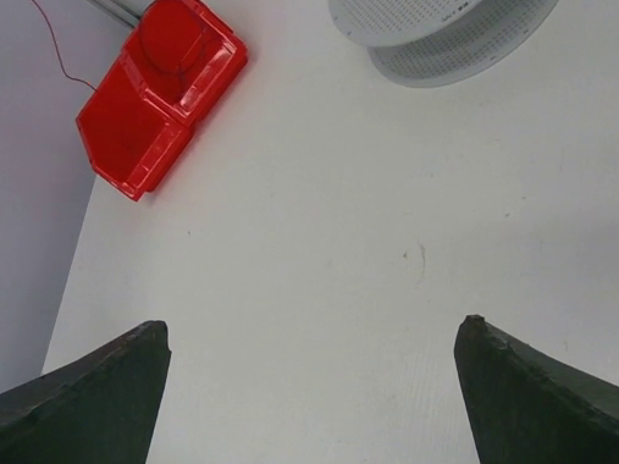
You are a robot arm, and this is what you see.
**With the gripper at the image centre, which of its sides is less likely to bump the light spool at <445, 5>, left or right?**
left

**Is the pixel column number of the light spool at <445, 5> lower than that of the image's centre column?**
no

